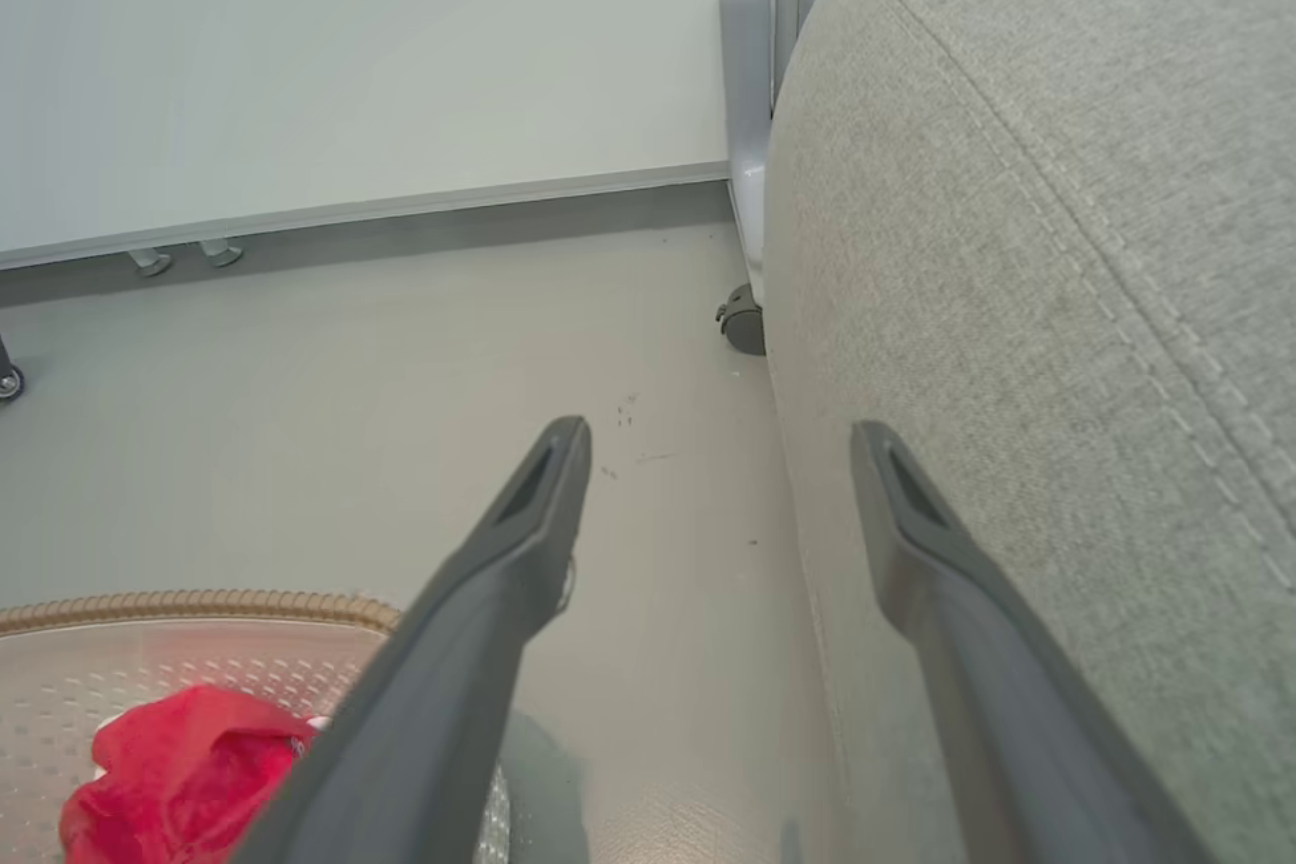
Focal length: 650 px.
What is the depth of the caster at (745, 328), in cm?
55.0
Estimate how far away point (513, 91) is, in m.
0.575
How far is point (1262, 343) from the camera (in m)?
0.101
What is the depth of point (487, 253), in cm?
69.6
